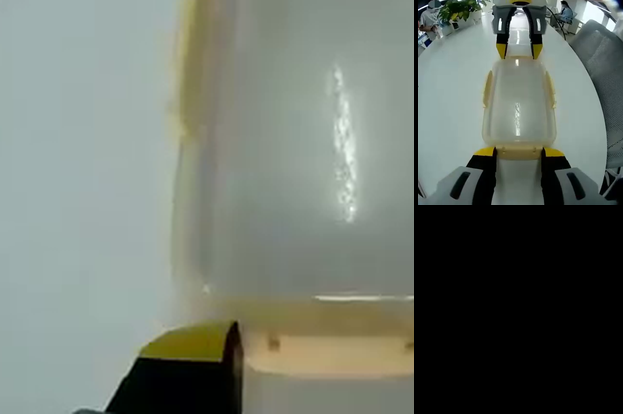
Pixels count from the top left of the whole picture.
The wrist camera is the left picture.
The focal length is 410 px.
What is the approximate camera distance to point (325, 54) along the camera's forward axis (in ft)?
0.435

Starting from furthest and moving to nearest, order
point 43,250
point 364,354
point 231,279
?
point 43,250, point 231,279, point 364,354

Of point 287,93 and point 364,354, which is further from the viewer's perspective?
point 287,93

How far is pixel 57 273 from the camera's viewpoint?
0.159 meters

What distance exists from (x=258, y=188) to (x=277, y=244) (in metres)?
0.020

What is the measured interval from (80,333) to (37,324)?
2.3 cm

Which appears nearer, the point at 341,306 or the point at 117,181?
the point at 341,306

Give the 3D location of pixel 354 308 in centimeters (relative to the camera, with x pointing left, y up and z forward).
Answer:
(-4.4, -3.3, 11.9)

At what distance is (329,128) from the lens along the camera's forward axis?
0.129 meters

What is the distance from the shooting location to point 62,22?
0.176m

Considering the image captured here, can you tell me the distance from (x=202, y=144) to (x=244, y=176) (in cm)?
2.0

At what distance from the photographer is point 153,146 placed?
0.150 metres

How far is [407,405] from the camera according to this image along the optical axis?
0.112 metres

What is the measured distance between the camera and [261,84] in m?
0.139

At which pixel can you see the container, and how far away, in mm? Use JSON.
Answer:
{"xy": [339, 103], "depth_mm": 129}

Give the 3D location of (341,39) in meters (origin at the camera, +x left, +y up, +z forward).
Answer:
(-0.046, 0.060, 0.131)

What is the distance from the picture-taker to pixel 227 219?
0.137 m

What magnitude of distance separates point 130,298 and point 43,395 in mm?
70
